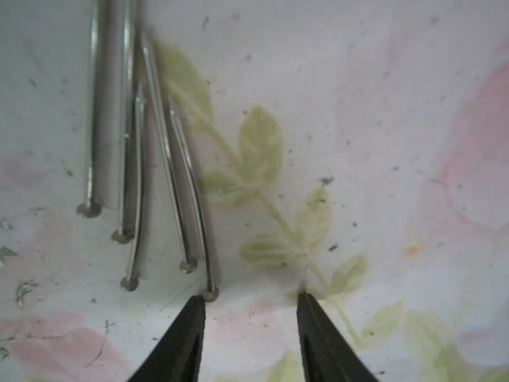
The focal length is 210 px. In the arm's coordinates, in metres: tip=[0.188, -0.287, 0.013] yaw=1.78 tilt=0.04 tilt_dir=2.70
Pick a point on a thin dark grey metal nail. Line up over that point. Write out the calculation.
Thin dark grey metal nail: pixel (88, 210)
Spot straight below the gripper: (251, 299)
Error right in the image ≈ -0.055 m
Error up in the image ≈ 0.049 m
Image right, in the arm's axes = (cos(yaw), sin(yaw)) = (cos(1.78), sin(1.78)) = (-0.208, 0.978)
Image up, in the arm's axes = (-sin(yaw), cos(yaw)) = (-0.978, -0.208)
Move = error right × image right + error up × image up = -0.055 × (-0.208, 0.978) + 0.049 × (-0.978, -0.208) = (-0.036, -0.064) m
Goal = tip + move = (0.188, -0.287) + (-0.036, -0.064) = (0.152, -0.351) m
Distance to move = √((-0.036)² + (-0.064)²) = 0.073 m
Lined up to begin with (within 0.02 m)? 0.073 ≥ 0.02, so no
